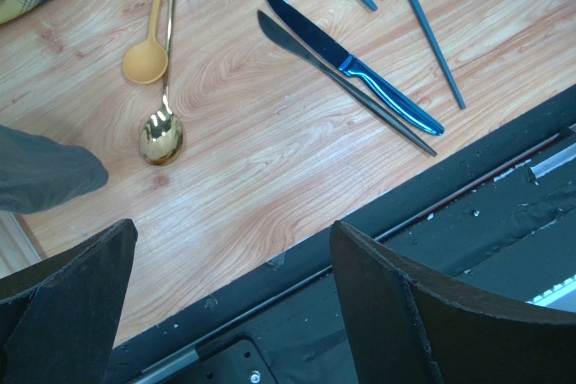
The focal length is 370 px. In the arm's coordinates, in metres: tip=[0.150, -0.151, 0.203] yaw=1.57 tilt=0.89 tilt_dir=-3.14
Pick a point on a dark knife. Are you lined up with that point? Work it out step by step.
Dark knife: at (280, 37)
Where the gripper would land if lowered vertically: (234, 207)
Gap right in the picture: about 0.041 m
Gap up in the picture: about 0.160 m
Picture right, in the arm's axes = (cos(yaw), sin(yaw)) = (cos(1.57), sin(1.57)) = (0.001, 1.000)
Picture up, in the arm's axes = (-sin(yaw), cos(yaw)) = (-1.000, 0.001)
Move = gap right * picture right + gap up * picture up = 0.041 * (0.001, 1.000) + 0.160 * (-1.000, 0.001) = (-0.160, 0.041) m
Target = tip + move = (0.150, -0.151) + (-0.160, 0.041) = (-0.010, -0.110) m
Distance to move = sqrt((-0.160)^2 + 0.041^2) = 0.165 m
Lined up (within 0.02 m)? 0.165 >= 0.02, so no
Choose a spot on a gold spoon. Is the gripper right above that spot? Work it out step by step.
Gold spoon: at (162, 131)
Where the gripper would land if lowered vertically: (234, 207)
Gap right in the picture: about -0.064 m
Gap up in the picture: about 0.067 m
Picture right, in the arm's axes = (cos(yaw), sin(yaw)) = (cos(1.57), sin(1.57)) = (0.001, 1.000)
Picture up, in the arm's axes = (-sin(yaw), cos(yaw)) = (-1.000, 0.001)
Move = gap right * picture right + gap up * picture up = -0.064 * (0.001, 1.000) + 0.067 * (-1.000, 0.001) = (-0.067, -0.064) m
Target = tip + move = (0.150, -0.151) + (-0.067, -0.064) = (0.083, -0.215) m
Distance to move = sqrt((-0.067)^2 + (-0.064)^2) = 0.093 m
Lined up (within 0.02 m)? 0.093 >= 0.02, so no
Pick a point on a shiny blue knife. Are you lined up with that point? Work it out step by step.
Shiny blue knife: at (308, 31)
Where the gripper would land if lowered vertically: (234, 207)
Gap right in the picture: about 0.066 m
Gap up in the picture: about 0.164 m
Picture right, in the arm's axes = (cos(yaw), sin(yaw)) = (cos(1.57), sin(1.57)) = (0.001, 1.000)
Picture up, in the arm's axes = (-sin(yaw), cos(yaw)) = (-1.000, 0.001)
Move = gap right * picture right + gap up * picture up = 0.066 * (0.001, 1.000) + 0.164 * (-1.000, 0.001) = (-0.164, 0.066) m
Target = tip + move = (0.150, -0.151) + (-0.164, 0.066) = (-0.014, -0.085) m
Distance to move = sqrt((-0.164)^2 + 0.066^2) = 0.177 m
Lined up (within 0.02 m)? 0.177 >= 0.02, so no
